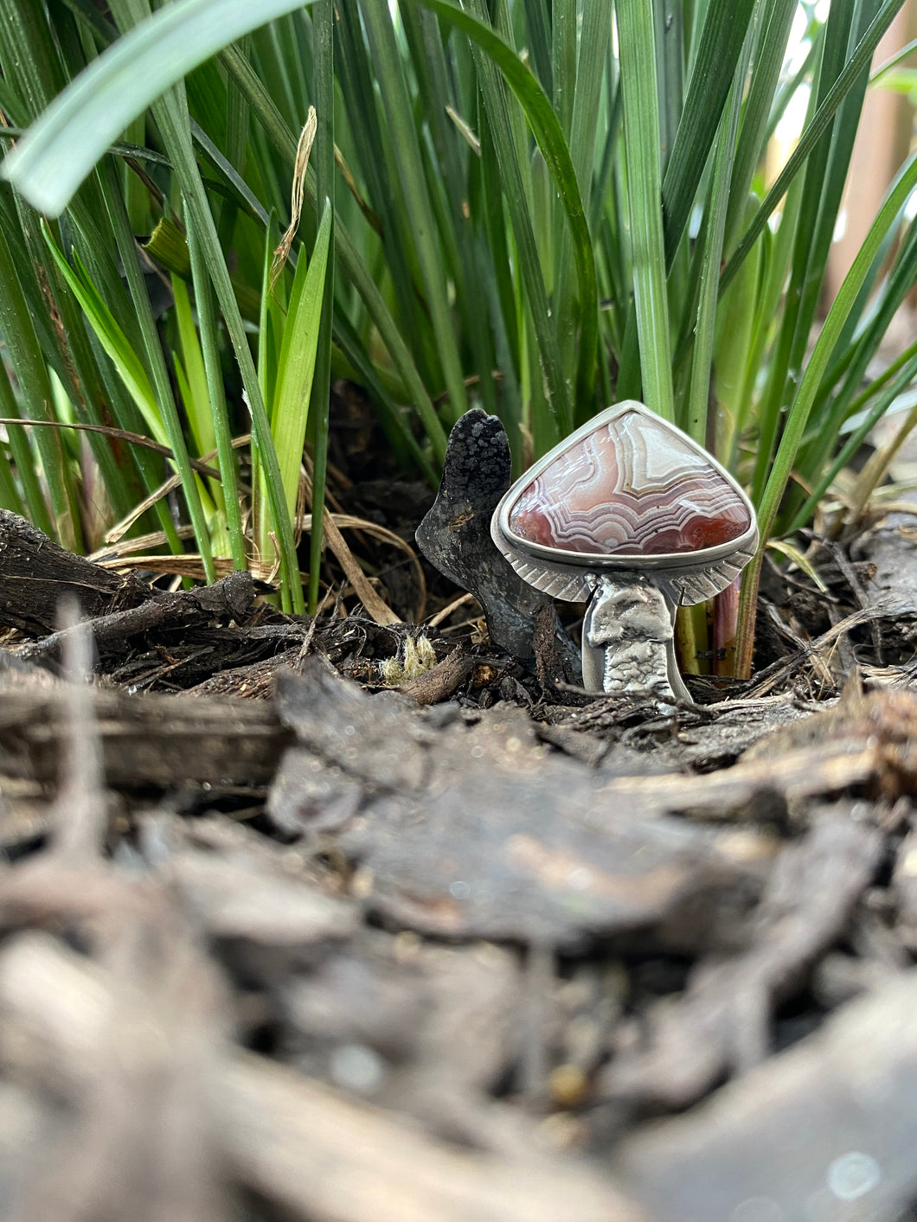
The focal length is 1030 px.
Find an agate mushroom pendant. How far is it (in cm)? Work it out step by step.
Location: (627, 541)
Opposite edges: (612, 407), (644, 698)
Size in pixels = √((644 − 612)² + (698 − 407)²) = 293 px
Physical size ≈ 4.0 cm
Distance = focal length × physical size ÷ size in pixels = 1030 × 4.0 ÷ 293 = 14.1 cm
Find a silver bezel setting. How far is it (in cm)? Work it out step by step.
Location: (588, 566)
Opposite edges: (490, 524), (754, 551)
Size in pixels = √((754 − 490)² + (551 − 524)²) = 265 px
Physical size ≈ 3.7 cm
Distance = focal length × physical size ÷ size in pixels = 1030 × 3.7 ÷ 265 = 14.4 cm
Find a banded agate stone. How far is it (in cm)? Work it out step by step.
Location: (629, 494)
Opposite edges: (516, 502), (736, 494)
Size in pixels = √((736 − 516)² + (502 − 494)²) = 220 px
Physical size ≈ 2.9 cm
Distance = focal length × physical size ÷ size in pixels = 1030 × 2.9 ÷ 220 = 13.6 cm
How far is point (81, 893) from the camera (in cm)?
8.3
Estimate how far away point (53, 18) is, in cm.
15.1
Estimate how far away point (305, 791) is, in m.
0.101
